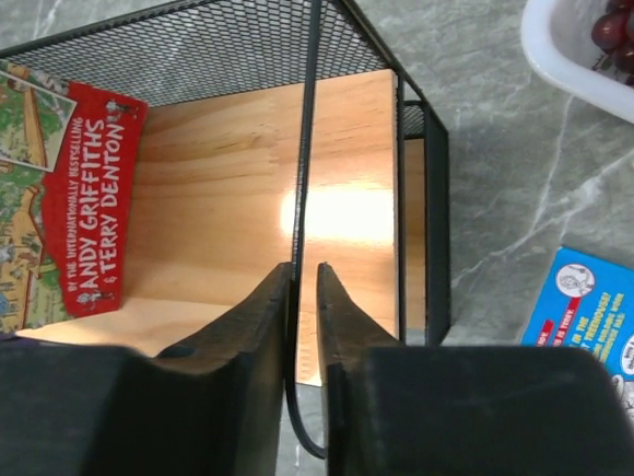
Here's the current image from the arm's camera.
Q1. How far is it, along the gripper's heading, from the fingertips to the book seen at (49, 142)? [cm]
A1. Looks like 8.6 centimetres.

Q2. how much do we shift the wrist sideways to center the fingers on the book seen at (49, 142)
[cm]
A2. For the book seen at (49, 142): 13.2 centimetres to the left.

